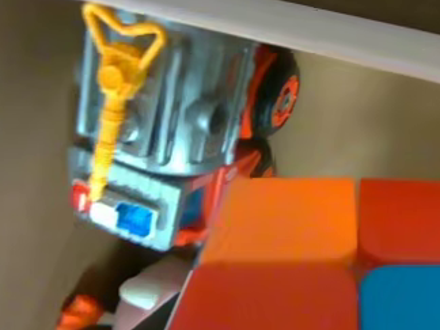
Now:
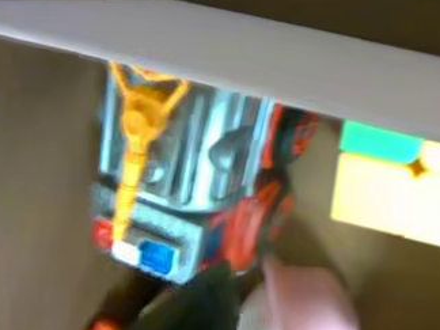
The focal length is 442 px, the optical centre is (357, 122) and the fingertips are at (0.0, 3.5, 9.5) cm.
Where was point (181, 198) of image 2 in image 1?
[159, 159]
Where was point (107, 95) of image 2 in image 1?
[85, 54]
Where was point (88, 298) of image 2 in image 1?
[66, 274]
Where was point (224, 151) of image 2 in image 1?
[202, 111]
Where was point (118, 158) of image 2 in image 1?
[95, 118]
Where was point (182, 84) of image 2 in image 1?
[159, 39]
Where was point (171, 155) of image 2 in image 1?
[149, 115]
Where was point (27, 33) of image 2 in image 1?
out of view
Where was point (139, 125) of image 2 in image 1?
[115, 81]
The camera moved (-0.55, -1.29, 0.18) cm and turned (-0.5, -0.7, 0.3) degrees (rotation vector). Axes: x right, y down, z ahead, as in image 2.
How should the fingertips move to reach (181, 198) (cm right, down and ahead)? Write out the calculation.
In image 1: (159, 159)
Lens distortion: small
Without the rotation = (159, 159) rotated by (0.5, 0.7, -0.3) degrees = (166, 156)
Parallax in y = 156 − 198 = -42 px
Pixels from centre = 156 − 122 = 34 px
Depth = (focal length × move down − pixels from centre × move ahead) / parallax = (442 × (-1.29) − 34 × 0.18) / (-42) = (-570.18 − 6.12) / (-42) = -576.3 / (-42) = 13.7 cm
Right of the camera = (x − centre x) × depth / focal length = (181 − 357) × 13.7 / 442 = -5.5 cm
Down from the camera = (y − centre y) × depth / focal length = (198 − 122) × 13.7 / 442 = 2.4 cm
Offset = (right, down, depth) − fingertips = (-5.5, 2.4, 13.7) − (0.0, 3.5, 9.5) = (-5.5, -1.1, 4.2) cm
Is that point where the fingertips would close? no
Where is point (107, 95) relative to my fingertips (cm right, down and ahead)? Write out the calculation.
In image 1: (85, 54)
Lens distortion: small
Without the rotation = (85, 54) rotated by (0.5, 0.7, -0.3) degrees = (92, 52)
Parallax in y = 52 − 95 = -43 px
Pixels from centre = 52 − 122 = -70 px
Depth = (focal length × move down − pixels from centre × move ahead) / parallax = (442 × (-1.29) − (-70) × 0.18) / (-43) = (-570.18 − (-12.6)) / (-43) = -557.58 / (-43) = 13.0 cm
Right of the camera = (x − centre x) × depth / focal length = (107 − 357) × 13.0 / 442 = -7.4 cm
Down from the camera = (y − centre y) × depth / focal length = (95 − 122) × 13.0 / 442 = -0.8 cm
Offset = (right, down, depth) − fingertips = (-7.4, -0.8, 13.0) − (0.0, 3.5, 9.5) = (-7.4, -4.3, 3.5) cm
Is that point where the fingertips would close? no
